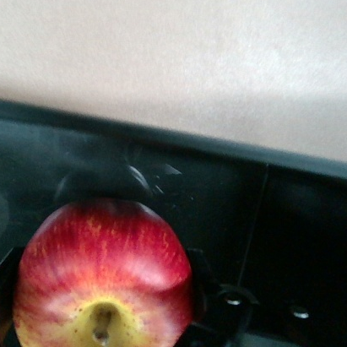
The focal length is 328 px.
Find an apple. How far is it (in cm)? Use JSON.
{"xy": [104, 280], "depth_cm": 11.5}
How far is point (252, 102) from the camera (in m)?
0.183
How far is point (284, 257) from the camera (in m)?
0.182
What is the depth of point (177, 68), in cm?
17.8
